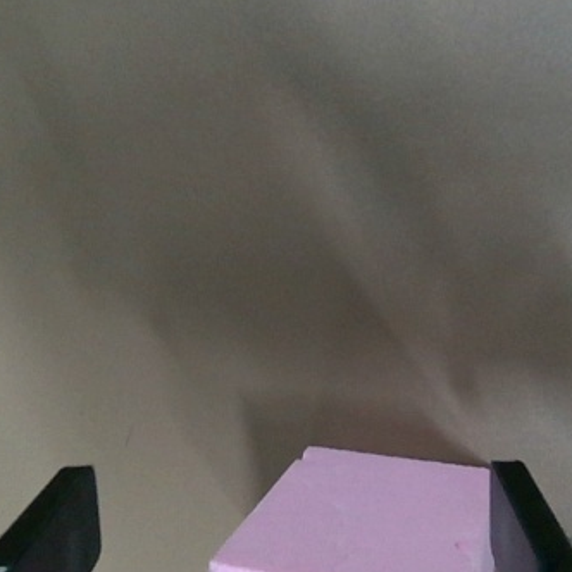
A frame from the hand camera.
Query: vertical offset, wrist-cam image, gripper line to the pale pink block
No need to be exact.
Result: 0.01 m down
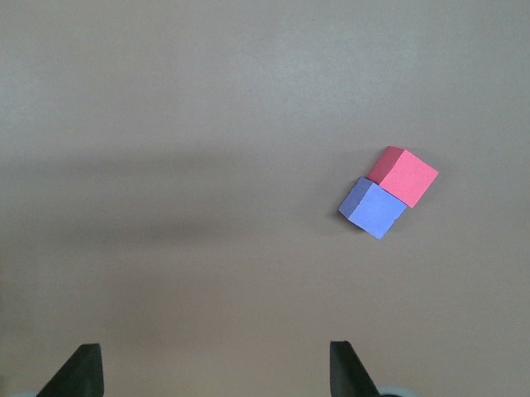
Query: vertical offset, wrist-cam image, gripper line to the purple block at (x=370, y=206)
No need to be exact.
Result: 0.02 m up
